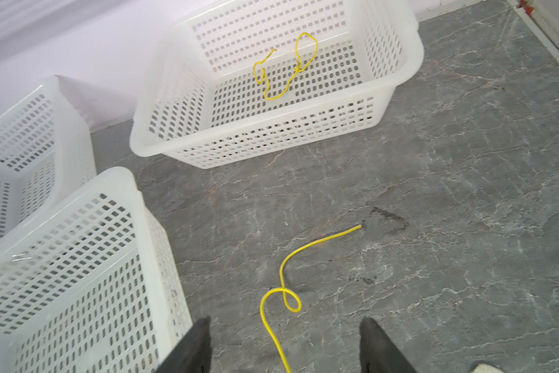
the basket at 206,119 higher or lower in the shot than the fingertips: Higher.
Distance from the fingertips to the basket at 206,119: 0.414 m.
